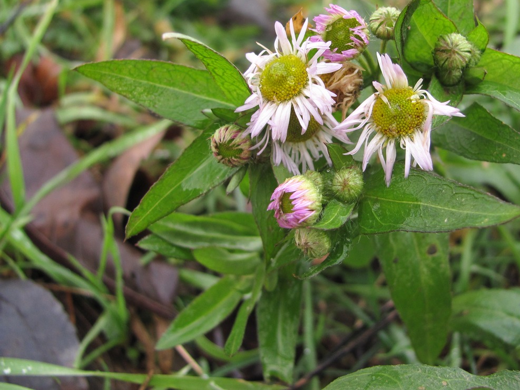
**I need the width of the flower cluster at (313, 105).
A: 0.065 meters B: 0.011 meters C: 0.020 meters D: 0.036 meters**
D

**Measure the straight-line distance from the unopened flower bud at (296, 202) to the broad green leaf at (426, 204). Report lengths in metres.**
0.019 meters

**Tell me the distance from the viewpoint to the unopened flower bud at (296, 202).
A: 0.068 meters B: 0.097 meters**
B

